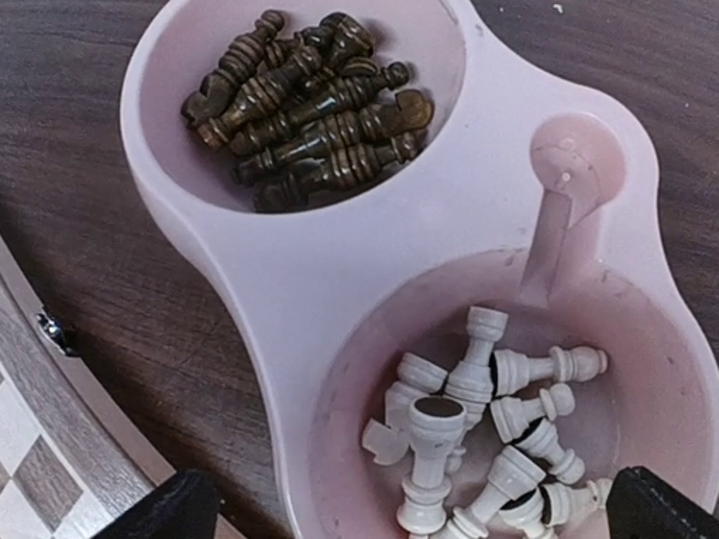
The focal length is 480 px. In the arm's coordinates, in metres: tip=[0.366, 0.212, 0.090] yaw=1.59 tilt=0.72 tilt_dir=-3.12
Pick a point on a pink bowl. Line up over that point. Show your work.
Pink bowl: at (522, 215)
Going straight down, the gripper lands at: (415, 471)
Gap right in the picture ≈ 0.033 m
Gap up in the picture ≈ 0.075 m
Picture right, in the arm's axes = (cos(yaw), sin(yaw)) = (cos(1.59), sin(1.59)) = (-0.019, 1.000)
Picture up, in the arm's axes = (-sin(yaw), cos(yaw)) = (-1.000, -0.019)
Move = gap right * picture right + gap up * picture up = 0.033 * (-0.019, 1.000) + 0.075 * (-1.000, -0.019) = (-0.076, 0.032) m
New position = tip + move = (0.366, 0.212) + (-0.076, 0.032) = (0.290, 0.244) m
Distance to move = sqrt((-0.076)^2 + 0.032^2) = 0.082 m
Lined up already (within 0.02 m)? 0.082 >= 0.02, so no
